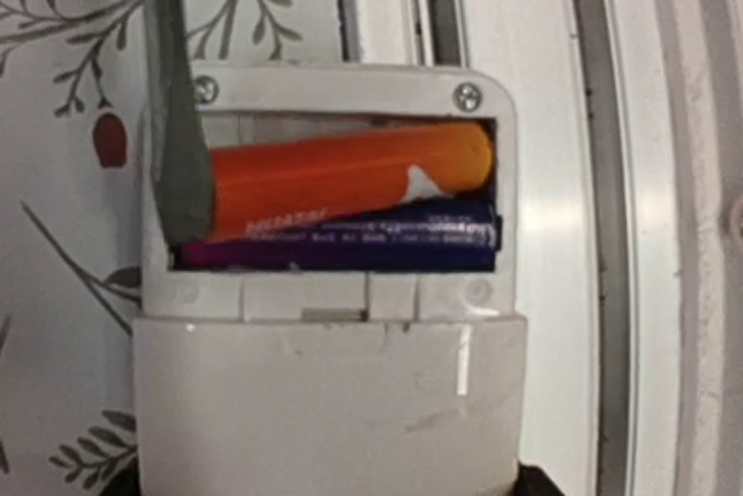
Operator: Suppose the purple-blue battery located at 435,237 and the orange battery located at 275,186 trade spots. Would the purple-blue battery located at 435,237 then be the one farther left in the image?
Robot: Yes.
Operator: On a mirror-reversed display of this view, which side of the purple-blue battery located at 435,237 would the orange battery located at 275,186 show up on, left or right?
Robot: Right.
